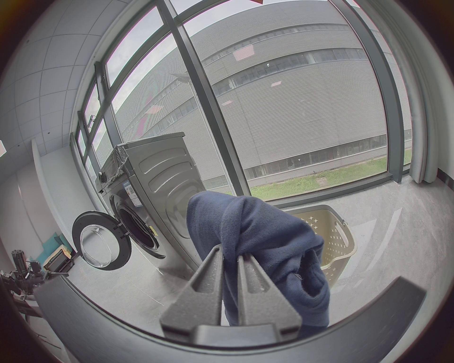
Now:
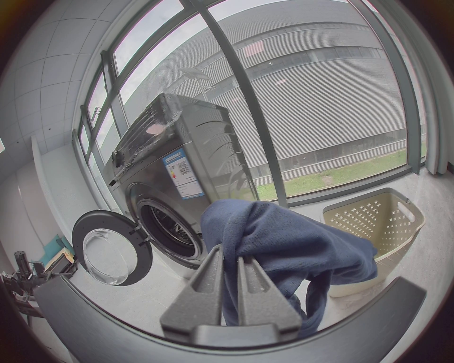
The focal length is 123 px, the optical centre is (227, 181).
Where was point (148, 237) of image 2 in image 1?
[127, 231]
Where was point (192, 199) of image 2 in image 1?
[139, 207]
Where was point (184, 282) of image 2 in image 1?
[160, 272]
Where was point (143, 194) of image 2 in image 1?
[119, 201]
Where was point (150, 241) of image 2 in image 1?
[128, 235]
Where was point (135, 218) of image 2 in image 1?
[118, 217]
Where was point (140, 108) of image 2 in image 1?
[129, 120]
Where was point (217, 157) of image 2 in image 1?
[157, 180]
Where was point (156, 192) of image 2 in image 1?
[124, 201]
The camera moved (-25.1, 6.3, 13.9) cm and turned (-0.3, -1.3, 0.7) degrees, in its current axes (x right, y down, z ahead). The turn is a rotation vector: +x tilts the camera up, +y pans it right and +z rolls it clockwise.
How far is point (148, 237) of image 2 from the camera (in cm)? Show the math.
In image 1: (127, 231)
Lens distortion: too large to triangulate
Estimated depth ≈ 52.8 cm
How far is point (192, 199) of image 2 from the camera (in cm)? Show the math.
In image 1: (139, 207)
Lens distortion: too large to triangulate
Estimated depth ≈ 27.9 cm
